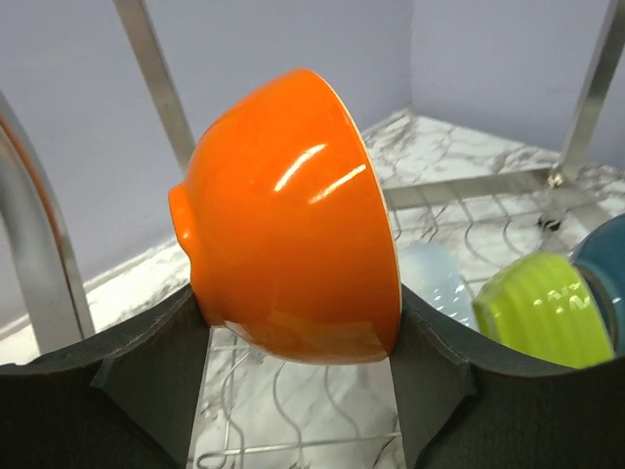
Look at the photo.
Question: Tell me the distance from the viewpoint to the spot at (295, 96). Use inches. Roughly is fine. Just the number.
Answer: 4

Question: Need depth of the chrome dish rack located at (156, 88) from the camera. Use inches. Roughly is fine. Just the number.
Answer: 12

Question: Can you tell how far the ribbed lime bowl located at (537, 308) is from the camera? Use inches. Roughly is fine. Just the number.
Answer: 9

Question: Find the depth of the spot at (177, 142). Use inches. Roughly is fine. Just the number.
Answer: 14

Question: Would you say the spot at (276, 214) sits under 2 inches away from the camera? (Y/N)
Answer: N.

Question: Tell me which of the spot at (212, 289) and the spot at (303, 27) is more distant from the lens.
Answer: spot at (303, 27)

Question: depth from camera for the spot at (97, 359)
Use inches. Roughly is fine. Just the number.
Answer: 3

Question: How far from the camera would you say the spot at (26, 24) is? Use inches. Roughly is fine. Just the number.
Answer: 13

